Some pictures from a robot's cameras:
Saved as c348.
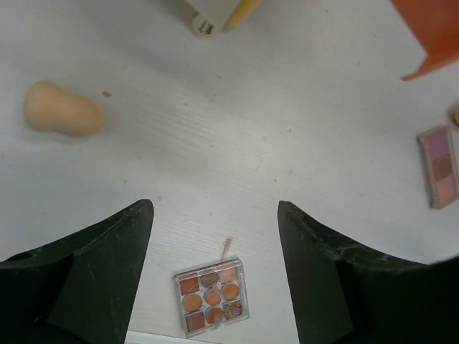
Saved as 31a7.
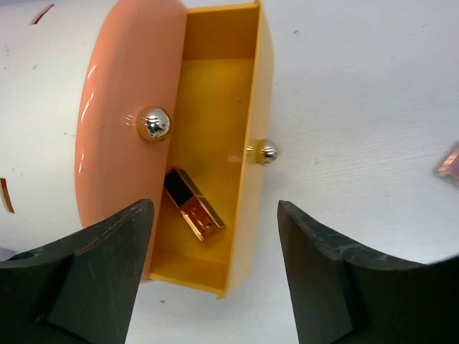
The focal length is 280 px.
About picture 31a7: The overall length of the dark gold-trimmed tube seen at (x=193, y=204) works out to 7 cm.
